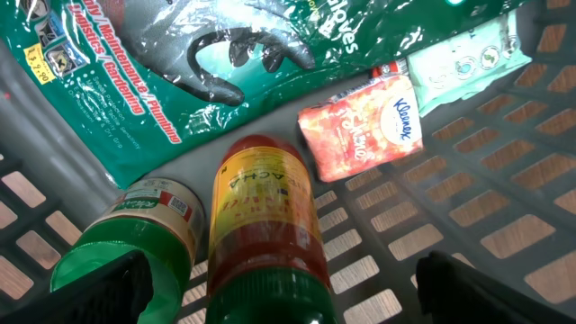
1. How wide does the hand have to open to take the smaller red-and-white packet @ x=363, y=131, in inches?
about 2.1 in
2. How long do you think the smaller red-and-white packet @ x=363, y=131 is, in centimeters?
about 7.5 cm
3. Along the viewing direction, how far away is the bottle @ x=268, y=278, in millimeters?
about 94 mm
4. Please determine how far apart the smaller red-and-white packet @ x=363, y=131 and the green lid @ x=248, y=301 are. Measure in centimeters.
about 14.2 cm
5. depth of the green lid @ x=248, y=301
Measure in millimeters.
about 90 mm
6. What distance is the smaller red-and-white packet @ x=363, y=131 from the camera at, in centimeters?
about 20.0 cm
